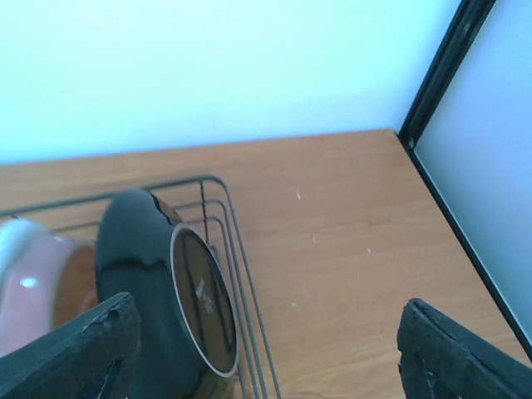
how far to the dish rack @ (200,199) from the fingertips ~41.1 cm
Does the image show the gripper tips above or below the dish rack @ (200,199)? below
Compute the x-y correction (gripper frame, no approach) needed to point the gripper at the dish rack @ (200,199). 10.5 cm to the left and 15.7 cm down
